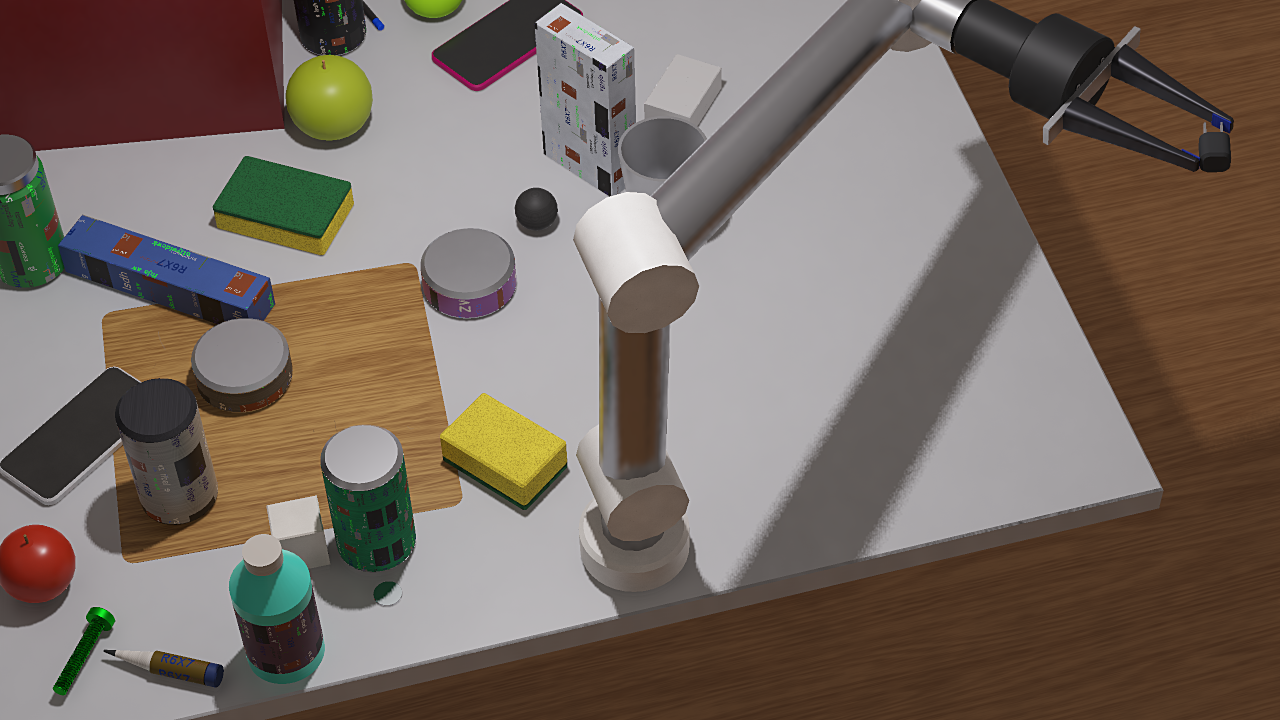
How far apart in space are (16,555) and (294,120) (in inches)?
21.35

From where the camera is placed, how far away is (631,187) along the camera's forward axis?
2.16 m

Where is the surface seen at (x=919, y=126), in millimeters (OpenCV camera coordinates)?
(267, -223, 2313)

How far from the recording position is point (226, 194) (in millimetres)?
2231

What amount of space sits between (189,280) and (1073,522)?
31.62 inches

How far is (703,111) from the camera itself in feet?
7.61

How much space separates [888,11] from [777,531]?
17.24 inches

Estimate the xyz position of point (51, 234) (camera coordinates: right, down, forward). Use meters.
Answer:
(-0.528, -0.113, 2.169)

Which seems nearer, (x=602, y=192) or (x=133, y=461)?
(x=133, y=461)

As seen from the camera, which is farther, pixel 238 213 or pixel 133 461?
pixel 238 213

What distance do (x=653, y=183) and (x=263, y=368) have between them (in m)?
0.38

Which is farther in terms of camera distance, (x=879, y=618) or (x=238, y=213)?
(x=879, y=618)

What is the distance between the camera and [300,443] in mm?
2083

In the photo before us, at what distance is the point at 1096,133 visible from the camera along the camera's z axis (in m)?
1.90

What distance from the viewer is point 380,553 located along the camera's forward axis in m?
1.97

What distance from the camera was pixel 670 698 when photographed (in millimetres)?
2802

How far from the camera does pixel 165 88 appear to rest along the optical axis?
7.444ft

